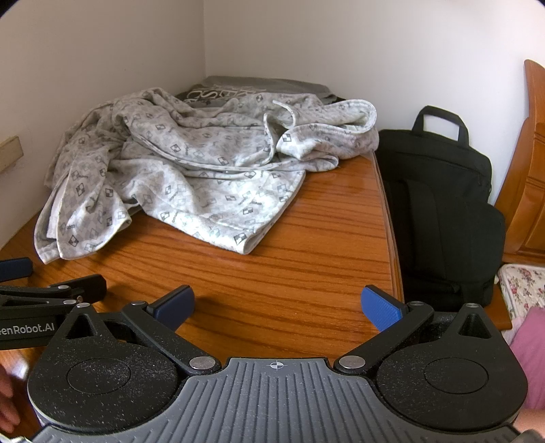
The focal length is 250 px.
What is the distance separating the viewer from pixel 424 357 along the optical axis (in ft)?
0.173

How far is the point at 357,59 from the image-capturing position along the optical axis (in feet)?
1.459

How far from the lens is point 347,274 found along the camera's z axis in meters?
0.179

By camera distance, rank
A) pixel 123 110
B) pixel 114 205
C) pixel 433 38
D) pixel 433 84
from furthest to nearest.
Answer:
pixel 433 84 → pixel 433 38 → pixel 123 110 → pixel 114 205

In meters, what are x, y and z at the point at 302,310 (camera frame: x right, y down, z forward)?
(0.015, 0.053, 0.157)

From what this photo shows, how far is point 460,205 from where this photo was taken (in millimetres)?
439

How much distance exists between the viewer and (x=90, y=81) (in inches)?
11.16

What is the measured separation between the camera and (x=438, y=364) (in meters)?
0.049

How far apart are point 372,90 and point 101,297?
1.925 feet

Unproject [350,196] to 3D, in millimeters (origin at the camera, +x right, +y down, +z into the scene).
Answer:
(73, -31, 252)

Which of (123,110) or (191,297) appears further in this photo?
(123,110)

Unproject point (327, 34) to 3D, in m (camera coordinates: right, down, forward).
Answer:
(0.103, -0.406, 0.422)

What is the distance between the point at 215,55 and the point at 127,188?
19.46 inches

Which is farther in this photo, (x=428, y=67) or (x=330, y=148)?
(x=428, y=67)

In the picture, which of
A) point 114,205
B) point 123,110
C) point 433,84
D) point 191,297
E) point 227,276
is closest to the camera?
point 191,297

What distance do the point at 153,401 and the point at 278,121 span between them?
0.288 m

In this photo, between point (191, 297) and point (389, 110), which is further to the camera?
point (389, 110)

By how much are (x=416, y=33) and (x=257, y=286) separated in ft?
1.891

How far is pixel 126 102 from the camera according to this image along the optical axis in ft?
0.905

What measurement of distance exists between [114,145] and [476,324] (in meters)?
0.362

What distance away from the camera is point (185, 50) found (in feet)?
1.616

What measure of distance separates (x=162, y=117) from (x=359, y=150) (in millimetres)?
247

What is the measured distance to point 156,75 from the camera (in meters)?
0.437
